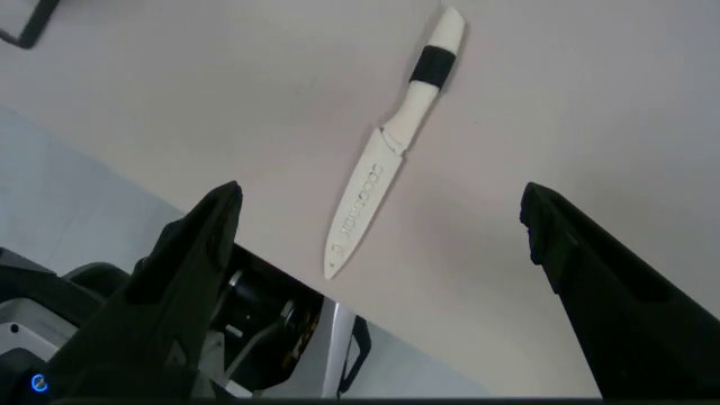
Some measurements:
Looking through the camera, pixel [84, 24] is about 11.0 in away.
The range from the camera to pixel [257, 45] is 10.3 in.
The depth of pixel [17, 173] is 44.9 in.
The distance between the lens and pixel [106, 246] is 44.9 in.
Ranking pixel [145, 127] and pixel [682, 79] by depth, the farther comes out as pixel [145, 127].
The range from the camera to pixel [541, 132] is 9.4 in.
